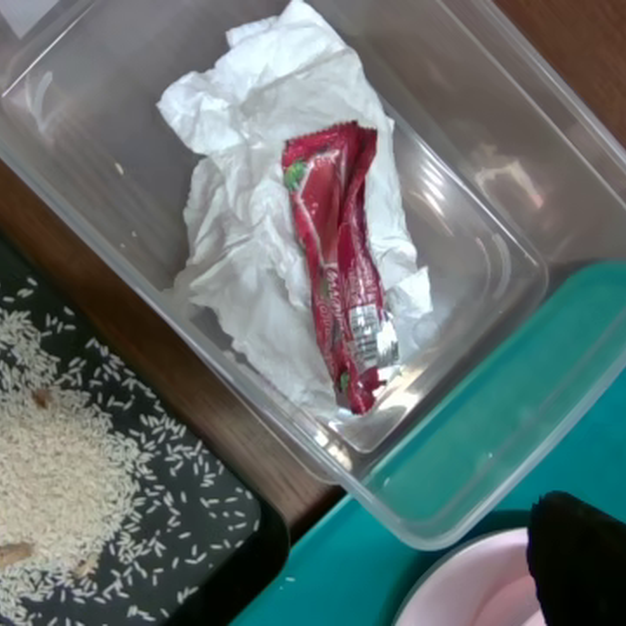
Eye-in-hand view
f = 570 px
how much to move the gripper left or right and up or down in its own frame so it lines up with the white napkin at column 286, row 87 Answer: right 1.2 centimeters, up 5.0 centimeters
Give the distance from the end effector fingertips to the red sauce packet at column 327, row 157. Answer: 21.2 centimeters
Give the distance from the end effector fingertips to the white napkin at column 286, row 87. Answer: 24.5 centimeters
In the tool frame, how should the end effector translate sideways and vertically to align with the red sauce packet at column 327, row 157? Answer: right 3.1 centimeters, up 2.0 centimeters
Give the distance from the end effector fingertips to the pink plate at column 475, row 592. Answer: 29.9 centimeters
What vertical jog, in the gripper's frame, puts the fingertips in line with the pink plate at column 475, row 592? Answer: down 22.2 centimeters
